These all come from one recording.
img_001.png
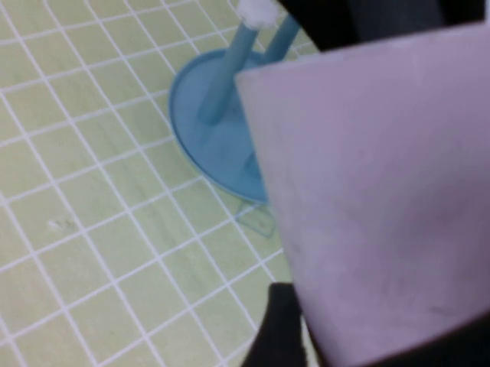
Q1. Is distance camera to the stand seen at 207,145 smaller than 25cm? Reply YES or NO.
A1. NO.

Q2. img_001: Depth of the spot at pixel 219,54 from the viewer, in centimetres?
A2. 51.9cm.

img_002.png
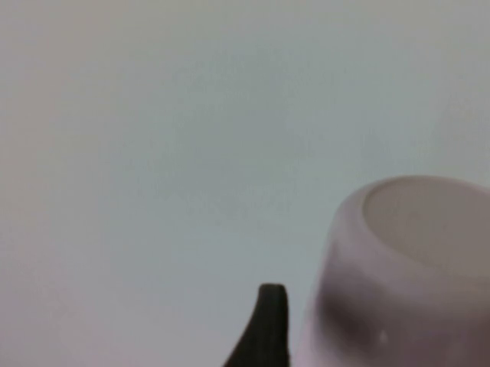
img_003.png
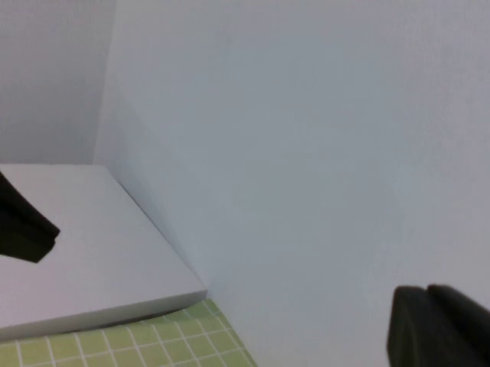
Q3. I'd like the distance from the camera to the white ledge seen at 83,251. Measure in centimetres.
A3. 89.8cm.

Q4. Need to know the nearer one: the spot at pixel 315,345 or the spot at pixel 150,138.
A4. The spot at pixel 315,345.

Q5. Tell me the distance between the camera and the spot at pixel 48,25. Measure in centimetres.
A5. 109.9cm.

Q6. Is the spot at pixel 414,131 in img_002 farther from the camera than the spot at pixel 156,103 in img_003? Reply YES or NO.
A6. NO.

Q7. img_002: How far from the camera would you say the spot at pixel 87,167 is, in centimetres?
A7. 43.2cm.

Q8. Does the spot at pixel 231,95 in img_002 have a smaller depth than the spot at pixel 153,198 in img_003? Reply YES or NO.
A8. YES.

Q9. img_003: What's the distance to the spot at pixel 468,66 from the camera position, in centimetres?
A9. 43.6cm.

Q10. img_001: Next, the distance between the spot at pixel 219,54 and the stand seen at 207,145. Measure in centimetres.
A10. 12.2cm.

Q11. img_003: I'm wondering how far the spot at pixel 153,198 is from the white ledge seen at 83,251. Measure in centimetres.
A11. 21.1cm.

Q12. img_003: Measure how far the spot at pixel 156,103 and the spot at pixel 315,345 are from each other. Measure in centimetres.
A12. 60.0cm.

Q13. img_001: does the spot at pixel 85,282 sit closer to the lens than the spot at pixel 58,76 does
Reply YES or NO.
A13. YES.

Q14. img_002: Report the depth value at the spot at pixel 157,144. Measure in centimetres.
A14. 41.9cm.

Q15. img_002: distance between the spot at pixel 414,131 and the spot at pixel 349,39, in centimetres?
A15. 9.7cm.

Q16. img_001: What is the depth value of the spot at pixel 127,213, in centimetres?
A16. 40.1cm.

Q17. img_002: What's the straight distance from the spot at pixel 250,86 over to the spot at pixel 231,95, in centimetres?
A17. 1.8cm.

